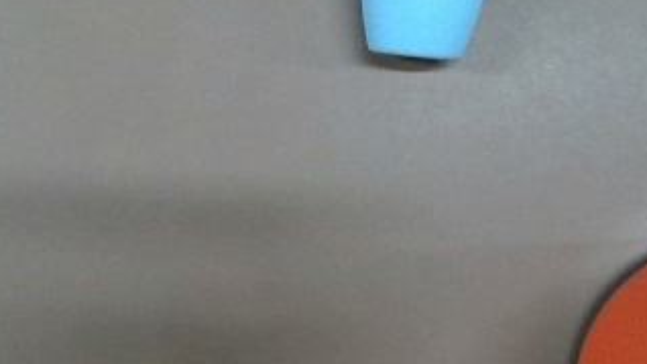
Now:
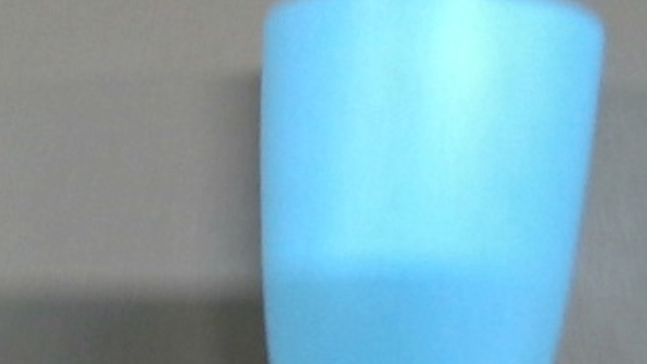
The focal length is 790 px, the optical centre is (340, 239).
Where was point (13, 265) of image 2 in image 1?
out of view
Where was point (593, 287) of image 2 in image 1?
out of view
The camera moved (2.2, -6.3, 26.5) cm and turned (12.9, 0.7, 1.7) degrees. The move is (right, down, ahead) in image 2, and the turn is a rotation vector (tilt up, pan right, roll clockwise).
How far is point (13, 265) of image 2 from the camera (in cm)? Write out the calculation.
Same point in image 1: out of view, so can't triangulate
Depth by eye ≈ 22.0 cm
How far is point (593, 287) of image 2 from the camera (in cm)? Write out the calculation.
Same point in image 1: out of view, so can't triangulate
Depth by eye ≈ 21.4 cm
